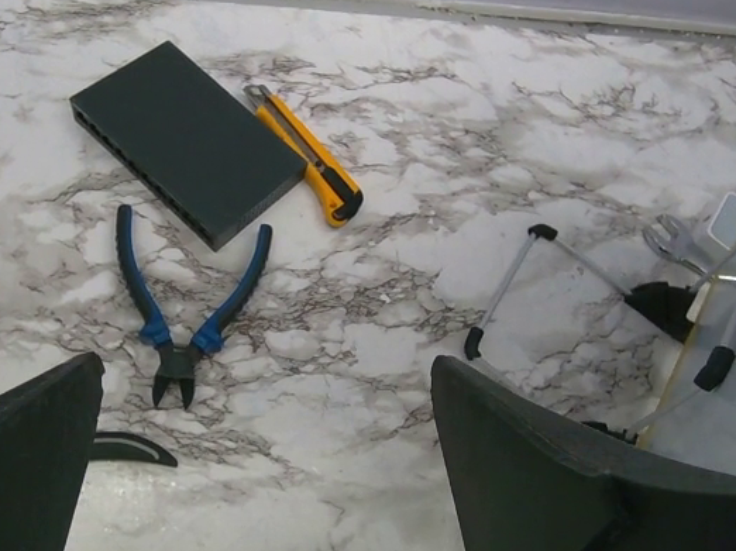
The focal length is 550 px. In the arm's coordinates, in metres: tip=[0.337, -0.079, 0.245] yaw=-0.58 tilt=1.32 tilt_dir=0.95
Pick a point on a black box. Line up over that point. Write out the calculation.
Black box: pixel (209, 158)
Spot straight below the gripper: (212, 478)
Error right in the image ~ -0.019 m
Error up in the image ~ 0.226 m
Image right, in the arm's axes = (cos(yaw), sin(yaw)) = (cos(-0.58), sin(-0.58)) = (0.836, -0.548)
Image up, in the arm's axes = (-sin(yaw), cos(yaw)) = (0.548, 0.836)
Move = error right * image right + error up * image up = -0.019 * (0.836, -0.548) + 0.226 * (0.548, 0.836) = (0.108, 0.199) m
Target = tip + move = (0.337, -0.079) + (0.108, 0.199) = (0.445, 0.120) m
Distance to move = sqrt(0.108**2 + 0.199**2) = 0.226 m
Already lined up (within 0.02 m)? 0.226 >= 0.02, so no
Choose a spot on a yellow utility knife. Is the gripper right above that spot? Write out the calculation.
Yellow utility knife: pixel (340, 196)
Spot straight below the gripper: (212, 478)
Error right in the image ~ 0.084 m
Error up in the image ~ 0.209 m
Image right, in the arm's axes = (cos(yaw), sin(yaw)) = (cos(-0.58), sin(-0.58)) = (0.836, -0.548)
Image up, in the arm's axes = (-sin(yaw), cos(yaw)) = (0.548, 0.836)
Move = error right * image right + error up * image up = 0.084 * (0.836, -0.548) + 0.209 * (0.548, 0.836) = (0.185, 0.129) m
Target = tip + move = (0.337, -0.079) + (0.185, 0.129) = (0.522, 0.050) m
Distance to move = sqrt(0.185**2 + 0.129**2) = 0.226 m
Lined up (within 0.02 m)? 0.226 >= 0.02, so no
